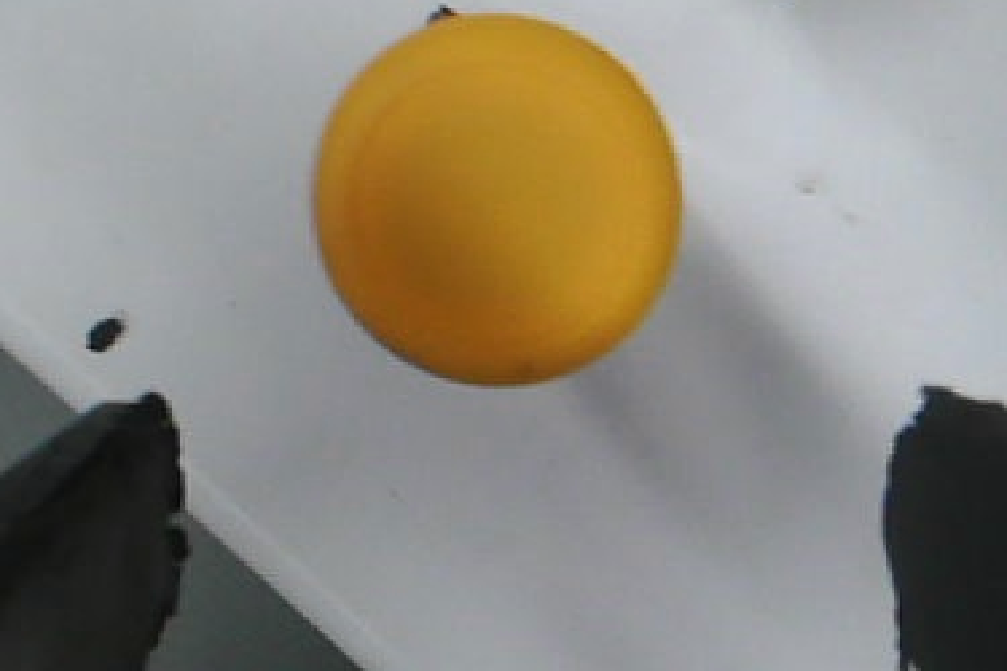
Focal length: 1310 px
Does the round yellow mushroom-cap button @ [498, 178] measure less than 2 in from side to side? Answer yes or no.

Yes.

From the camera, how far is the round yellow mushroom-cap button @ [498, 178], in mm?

Approximately 132 mm.

